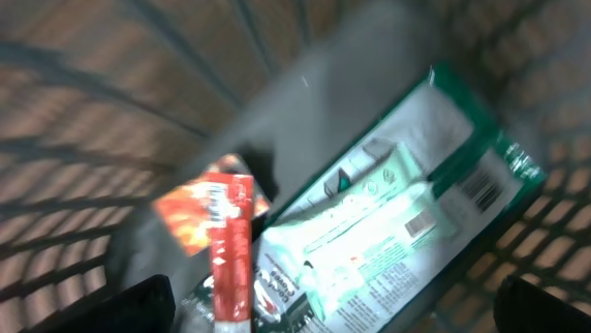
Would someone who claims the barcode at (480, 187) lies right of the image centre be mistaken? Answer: No.
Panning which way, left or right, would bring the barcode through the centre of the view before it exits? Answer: Right.
